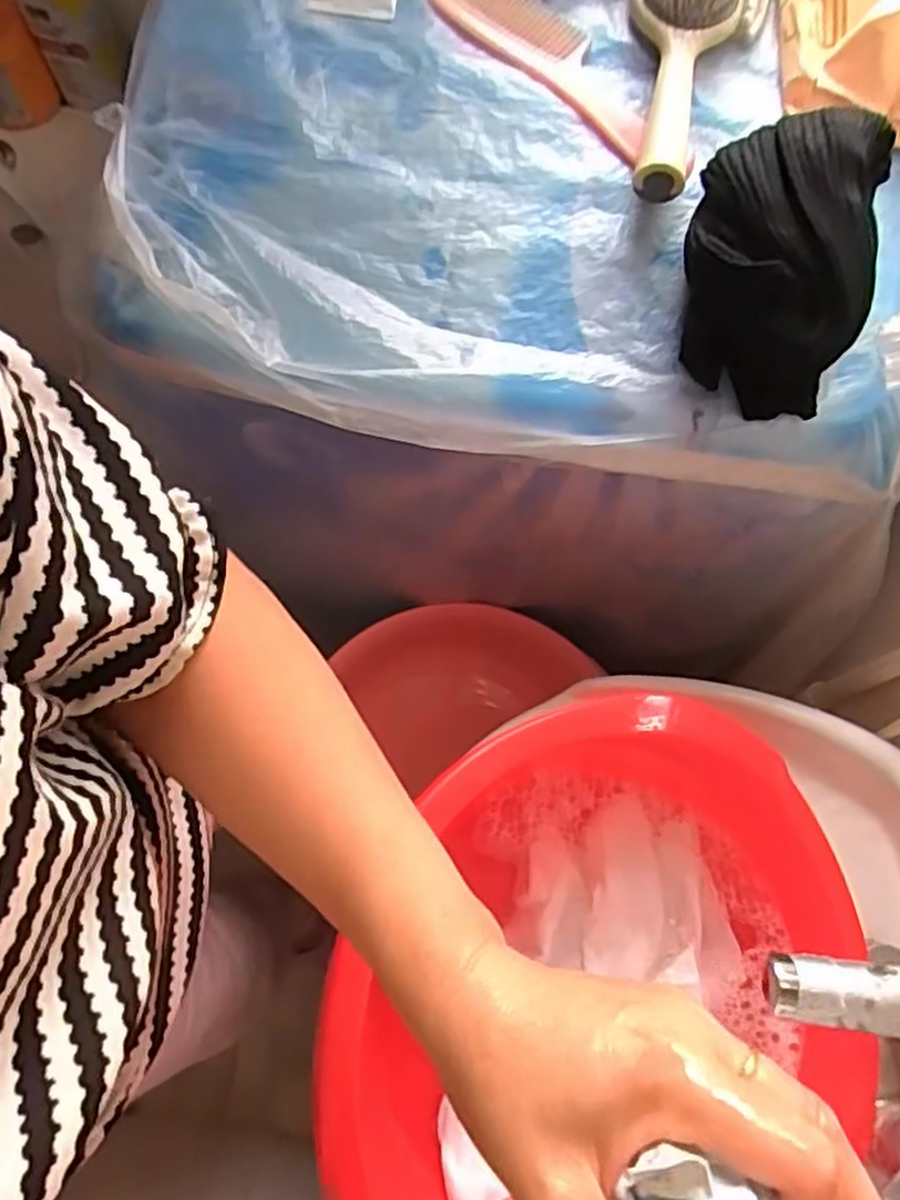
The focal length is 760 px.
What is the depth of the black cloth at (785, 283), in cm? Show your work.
Edge pixels: (799, 112), (758, 422)
Real size ≈ 17.1 cm
Apparent size = √((799 − 758)² + (422 − 112)²) = 313 px
Depth = focal length × real size ÷ apparent size = 760 × 17.1 ÷ 313 = 41.5 cm
